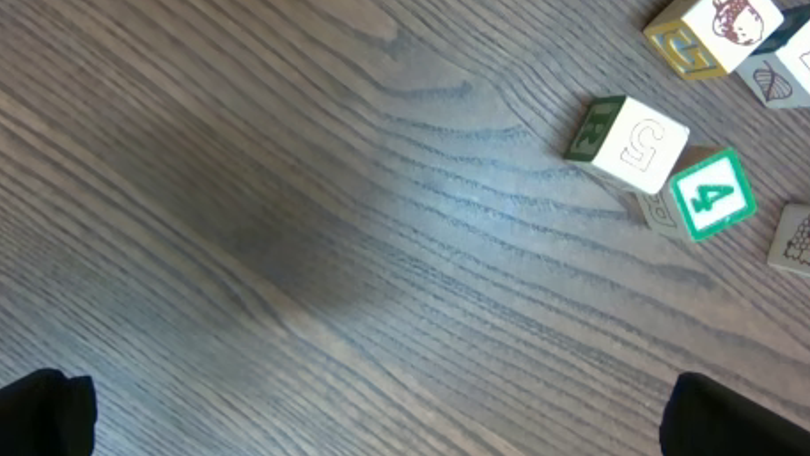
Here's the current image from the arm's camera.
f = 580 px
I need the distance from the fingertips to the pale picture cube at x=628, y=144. 0.178 m
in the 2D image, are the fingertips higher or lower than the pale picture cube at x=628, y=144 lower
